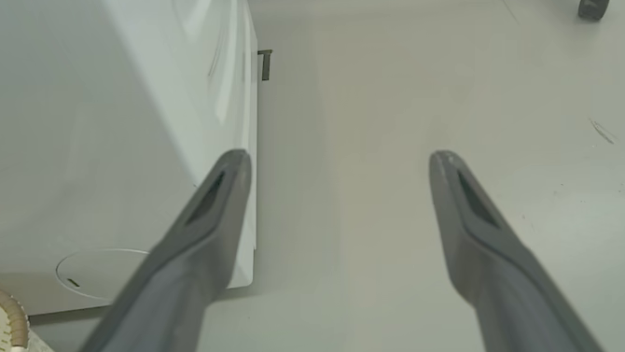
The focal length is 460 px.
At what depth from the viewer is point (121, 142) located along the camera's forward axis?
298 millimetres

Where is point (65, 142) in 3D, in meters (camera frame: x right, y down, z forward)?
(-0.157, -0.022, 0.293)

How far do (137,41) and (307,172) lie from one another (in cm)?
36.3

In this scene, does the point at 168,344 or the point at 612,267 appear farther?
the point at 612,267

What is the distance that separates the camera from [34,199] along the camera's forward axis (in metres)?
0.33

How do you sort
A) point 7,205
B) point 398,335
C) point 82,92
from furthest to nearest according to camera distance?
1. point 398,335
2. point 7,205
3. point 82,92

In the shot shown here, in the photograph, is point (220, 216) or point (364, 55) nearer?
point (220, 216)

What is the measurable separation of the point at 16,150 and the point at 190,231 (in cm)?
26.6

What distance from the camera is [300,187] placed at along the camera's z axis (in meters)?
0.58

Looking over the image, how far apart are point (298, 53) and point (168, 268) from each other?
0.72 m

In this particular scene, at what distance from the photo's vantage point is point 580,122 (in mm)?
606

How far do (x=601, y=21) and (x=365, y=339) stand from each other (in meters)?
0.66

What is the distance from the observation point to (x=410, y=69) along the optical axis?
71.3cm

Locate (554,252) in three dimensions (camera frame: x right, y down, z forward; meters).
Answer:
(0.260, 0.082, 0.494)

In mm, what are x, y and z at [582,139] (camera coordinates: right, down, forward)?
(351, -48, 589)

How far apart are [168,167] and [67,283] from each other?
0.19 meters

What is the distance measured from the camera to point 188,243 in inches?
3.27

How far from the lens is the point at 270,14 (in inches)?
33.02

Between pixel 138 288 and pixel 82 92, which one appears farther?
pixel 82 92

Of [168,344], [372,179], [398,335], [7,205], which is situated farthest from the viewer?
[372,179]

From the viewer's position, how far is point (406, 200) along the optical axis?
557 mm

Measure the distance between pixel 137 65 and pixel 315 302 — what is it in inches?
12.39

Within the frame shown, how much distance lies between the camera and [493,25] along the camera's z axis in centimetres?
76.2
